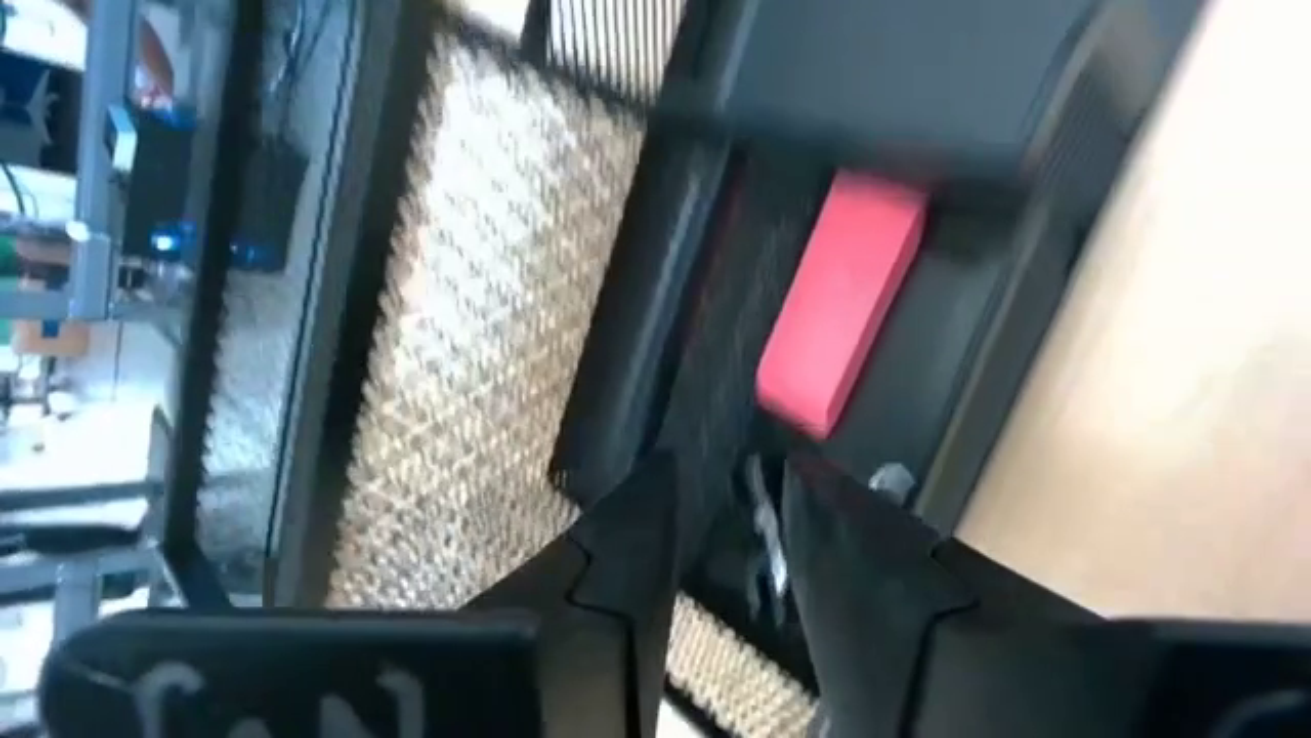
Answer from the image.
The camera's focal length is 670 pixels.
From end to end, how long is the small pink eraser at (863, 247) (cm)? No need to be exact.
Around 5 centimetres.
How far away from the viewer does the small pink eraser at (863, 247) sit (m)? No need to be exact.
Around 0.14 metres.
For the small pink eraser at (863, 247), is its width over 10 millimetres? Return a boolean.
True
